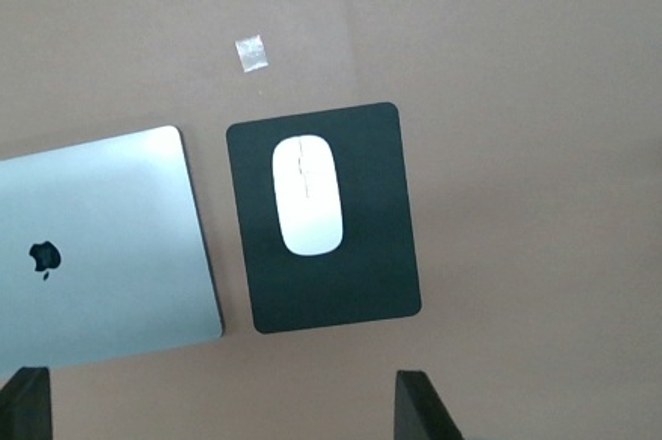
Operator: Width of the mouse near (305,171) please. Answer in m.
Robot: roughly 0.058 m
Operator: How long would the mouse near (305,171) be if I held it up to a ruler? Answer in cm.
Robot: roughly 11.4 cm
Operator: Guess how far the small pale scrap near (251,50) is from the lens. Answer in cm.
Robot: roughly 55.0 cm
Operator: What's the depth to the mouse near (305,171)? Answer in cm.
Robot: roughly 54.7 cm
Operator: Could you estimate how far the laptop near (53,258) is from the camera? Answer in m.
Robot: roughly 0.566 m
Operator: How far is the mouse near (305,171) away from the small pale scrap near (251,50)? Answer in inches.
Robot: roughly 4.9 in
